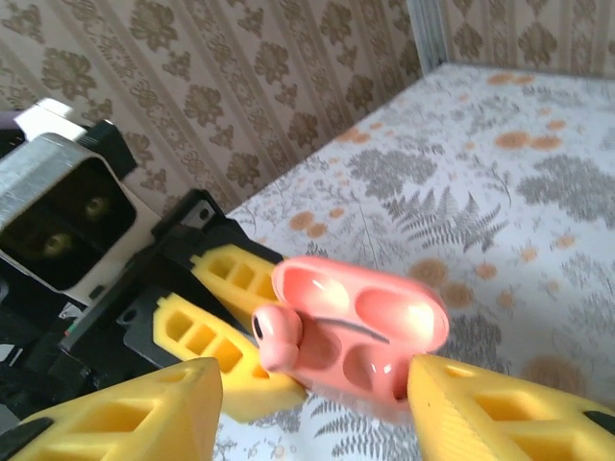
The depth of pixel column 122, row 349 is 158 mm.
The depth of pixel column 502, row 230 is 399 mm.
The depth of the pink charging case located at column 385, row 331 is 120 mm.
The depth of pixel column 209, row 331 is 144 mm.
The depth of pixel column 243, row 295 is 151 mm.
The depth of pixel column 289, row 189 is 632 mm.
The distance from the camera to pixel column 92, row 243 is 137 mm.
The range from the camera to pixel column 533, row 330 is 314 mm.
